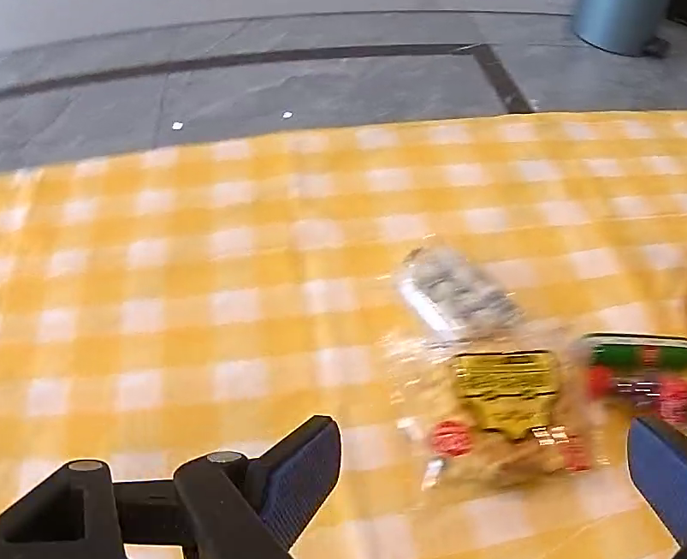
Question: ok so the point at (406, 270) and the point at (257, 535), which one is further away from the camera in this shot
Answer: point at (406, 270)

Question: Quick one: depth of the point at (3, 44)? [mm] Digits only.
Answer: 1413

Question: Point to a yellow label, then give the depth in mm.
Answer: (502, 410), 305 mm

